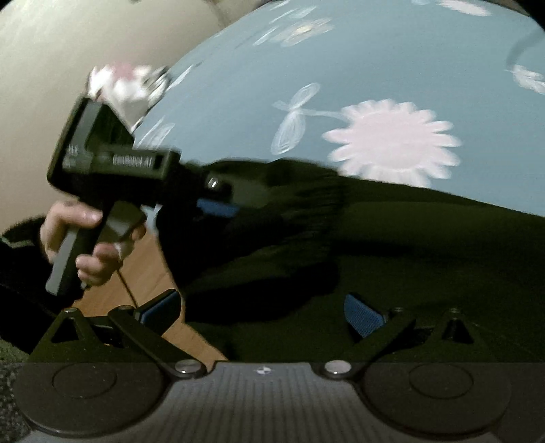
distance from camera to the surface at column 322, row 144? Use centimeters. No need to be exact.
Its depth is about 27 cm.

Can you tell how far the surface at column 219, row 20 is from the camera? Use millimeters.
It's 1327 mm away.

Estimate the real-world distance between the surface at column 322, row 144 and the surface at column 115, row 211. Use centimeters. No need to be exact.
Just about 22 cm.

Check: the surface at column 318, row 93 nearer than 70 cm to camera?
Yes

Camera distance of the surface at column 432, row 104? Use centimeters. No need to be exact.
22 cm or so.

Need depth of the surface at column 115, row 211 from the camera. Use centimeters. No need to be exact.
Approximately 17 cm.

